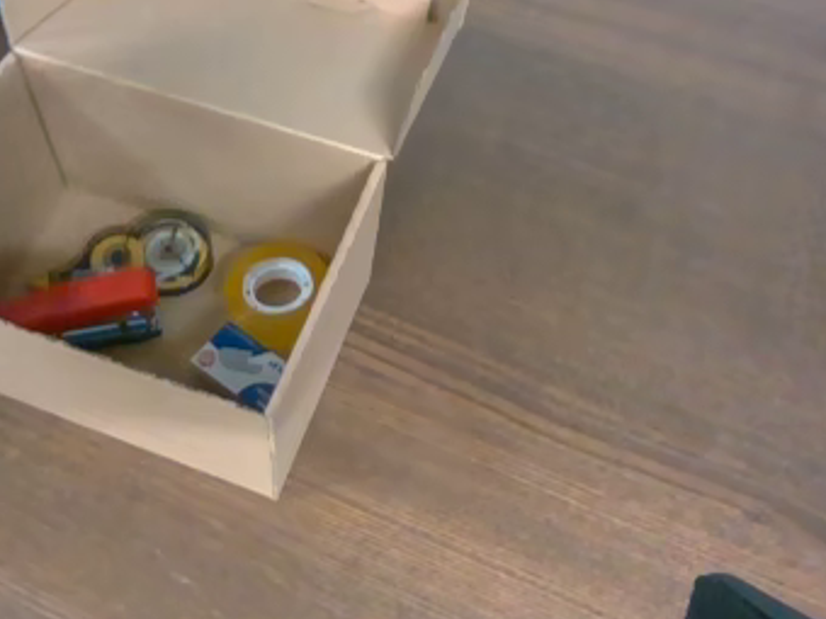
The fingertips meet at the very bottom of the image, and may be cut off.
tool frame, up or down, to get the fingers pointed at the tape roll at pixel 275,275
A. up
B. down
B
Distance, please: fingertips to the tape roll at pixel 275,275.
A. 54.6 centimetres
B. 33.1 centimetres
B
